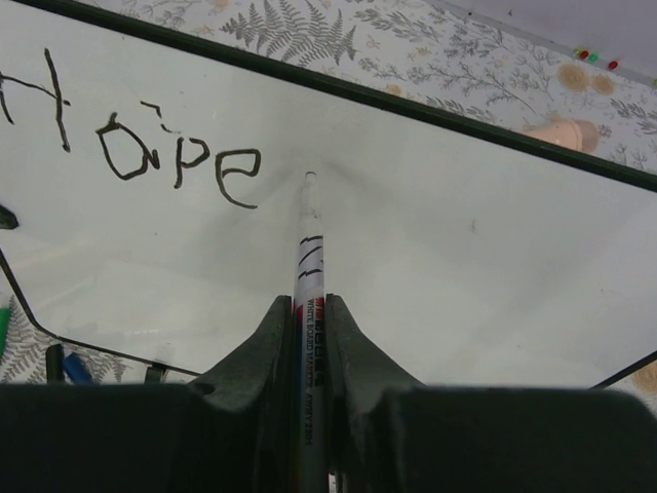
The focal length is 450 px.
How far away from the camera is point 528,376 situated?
1.010 feet

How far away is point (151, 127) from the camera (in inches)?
7.76

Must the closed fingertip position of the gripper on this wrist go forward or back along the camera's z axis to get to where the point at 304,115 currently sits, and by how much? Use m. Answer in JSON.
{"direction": "forward", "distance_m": 0.035}

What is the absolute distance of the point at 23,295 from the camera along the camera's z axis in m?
0.33

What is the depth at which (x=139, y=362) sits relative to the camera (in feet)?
1.27

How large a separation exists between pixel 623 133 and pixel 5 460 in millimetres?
663

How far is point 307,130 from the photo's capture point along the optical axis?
0.620 ft

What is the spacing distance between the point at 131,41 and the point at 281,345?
14.1cm

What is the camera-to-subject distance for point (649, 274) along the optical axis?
0.719 ft

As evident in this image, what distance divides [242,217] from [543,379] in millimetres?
232

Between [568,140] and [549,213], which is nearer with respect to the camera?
[549,213]

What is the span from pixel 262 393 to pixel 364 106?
13.6 cm

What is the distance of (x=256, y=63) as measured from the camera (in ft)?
0.56

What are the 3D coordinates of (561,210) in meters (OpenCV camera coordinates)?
(0.103, -0.016, 0.200)

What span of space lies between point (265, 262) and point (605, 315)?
0.626 feet

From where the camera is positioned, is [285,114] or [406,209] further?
[406,209]

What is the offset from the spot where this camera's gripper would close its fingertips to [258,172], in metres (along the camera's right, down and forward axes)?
(-0.027, -0.055, 0.060)

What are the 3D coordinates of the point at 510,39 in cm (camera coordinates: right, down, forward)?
(22.7, -25.8, 56.3)

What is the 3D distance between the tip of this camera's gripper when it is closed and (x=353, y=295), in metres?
0.12

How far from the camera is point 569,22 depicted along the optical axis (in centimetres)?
56.2

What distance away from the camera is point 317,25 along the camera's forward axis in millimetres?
523

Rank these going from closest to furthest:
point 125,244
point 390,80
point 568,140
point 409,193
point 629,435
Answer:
point 629,435 < point 409,193 < point 125,244 < point 568,140 < point 390,80

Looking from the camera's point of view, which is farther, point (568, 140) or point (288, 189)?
point (568, 140)

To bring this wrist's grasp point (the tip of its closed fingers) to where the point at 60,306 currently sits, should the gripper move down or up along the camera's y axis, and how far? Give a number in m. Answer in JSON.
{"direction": "down", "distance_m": 0.026}

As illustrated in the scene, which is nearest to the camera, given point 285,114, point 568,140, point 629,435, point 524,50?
point 629,435

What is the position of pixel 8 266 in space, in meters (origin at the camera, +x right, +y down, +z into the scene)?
(-0.225, 0.014, 0.301)

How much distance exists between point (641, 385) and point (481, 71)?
390 millimetres
